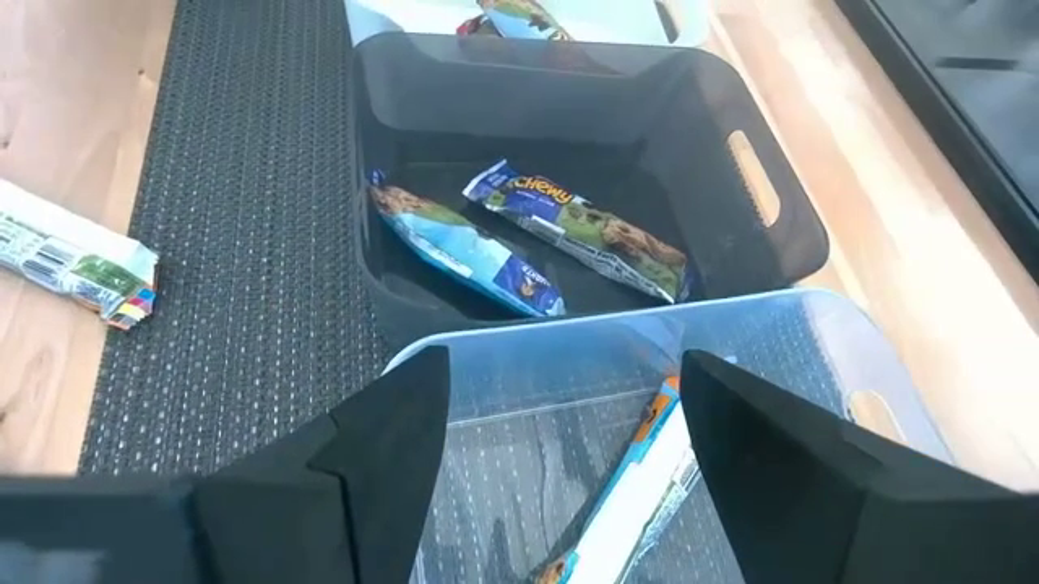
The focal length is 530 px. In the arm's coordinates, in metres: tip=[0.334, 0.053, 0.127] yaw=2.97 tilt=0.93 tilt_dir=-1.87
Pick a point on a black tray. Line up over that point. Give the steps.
Black tray: pixel (763, 227)
Going straight down, the gripper lands at: (491, 505)
Error right in the picture ≈ 0.127 m
Error up in the picture ≈ 0.127 m
Picture right, in the arm's axes = (cos(yaw), sin(yaw)) = (cos(2.97), sin(2.97)) = (-0.985, 0.171)
Picture up, in the arm's axes = (-sin(yaw), cos(yaw)) = (-0.171, -0.985)
Move = error right × picture right + error up × picture up = 0.127 × (-0.985, 0.171) + 0.127 × (-0.171, -0.985) = (-0.147, -0.103) m
Target = tip + move = (0.334, 0.053) + (-0.147, -0.103) = (0.187, -0.050) m
Length of the move = √((-0.147)² + (-0.103)²) = 0.179 m
Lined up already (within 0.02 m)? 0.179 ≥ 0.02, so no
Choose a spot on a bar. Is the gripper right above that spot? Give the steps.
Bar: pixel (640, 471)
Going straight down, the gripper lands at: (491, 505)
Error right in the picture ≈ 0.059 m
Error up in the picture ≈ 0.011 m
Picture right, in the arm's axes = (cos(yaw), sin(yaw)) = (cos(2.97), sin(2.97)) = (-0.985, 0.171)
Picture up, in the arm's axes = (-sin(yaw), cos(yaw)) = (-0.171, -0.985)
Move = error right × picture right + error up × picture up = 0.059 × (-0.985, 0.171) + 0.011 × (-0.171, -0.985) = (-0.060, -0.001) m
Target = tip + move = (0.334, 0.053) + (-0.060, -0.001) = (0.274, 0.052) m
Length of the move = √((-0.060)² + (-0.001)²) = 0.060 m
Lined up (within 0.02 m)? 0.060 ≥ 0.02, so no
